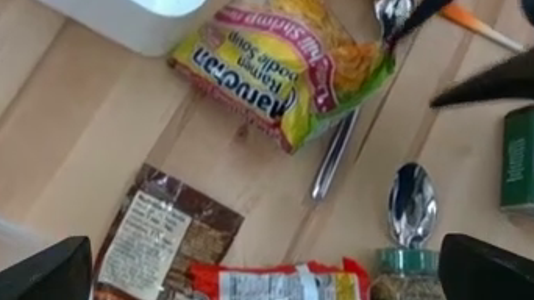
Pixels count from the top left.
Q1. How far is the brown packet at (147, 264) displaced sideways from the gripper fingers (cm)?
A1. Approximately 5.7 centimetres left.

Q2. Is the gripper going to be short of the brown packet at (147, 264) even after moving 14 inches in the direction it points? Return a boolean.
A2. false

